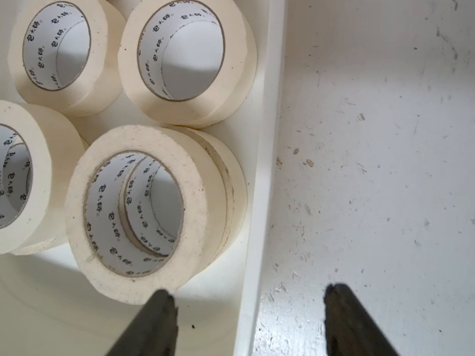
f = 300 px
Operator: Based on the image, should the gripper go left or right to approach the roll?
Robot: left
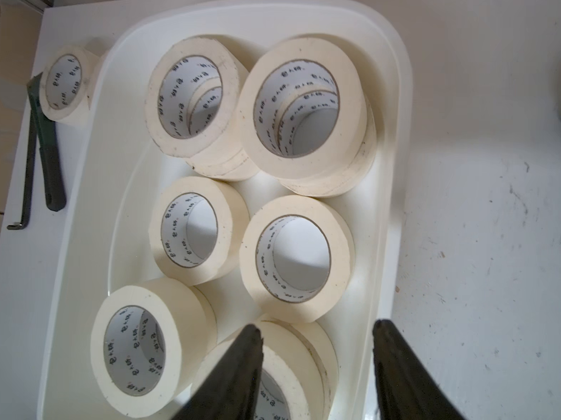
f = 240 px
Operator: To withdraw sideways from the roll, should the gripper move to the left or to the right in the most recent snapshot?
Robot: right
